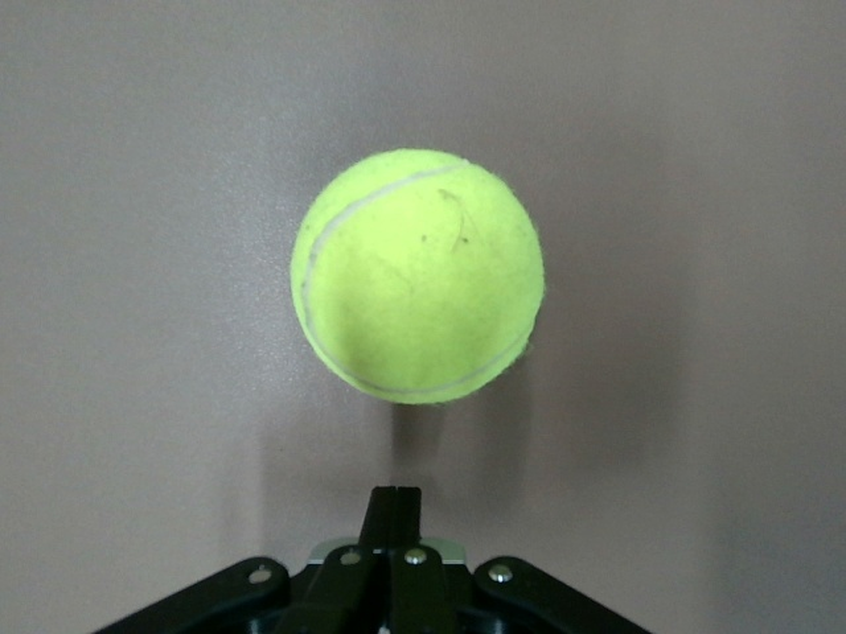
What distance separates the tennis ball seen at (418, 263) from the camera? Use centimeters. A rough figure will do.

approximately 11 centimeters

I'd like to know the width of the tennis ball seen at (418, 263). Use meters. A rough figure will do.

approximately 0.06 meters

